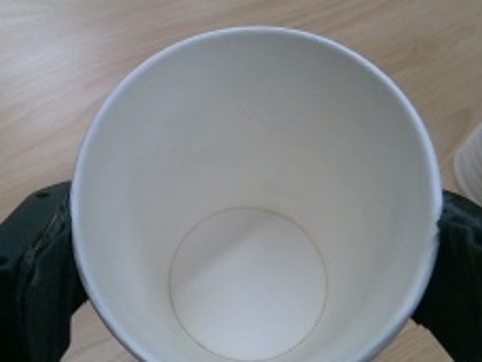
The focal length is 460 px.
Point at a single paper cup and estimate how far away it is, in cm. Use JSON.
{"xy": [254, 214], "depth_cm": 14.9}
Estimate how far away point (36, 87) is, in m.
0.268
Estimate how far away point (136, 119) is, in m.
0.100
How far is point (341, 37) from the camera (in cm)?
33.2
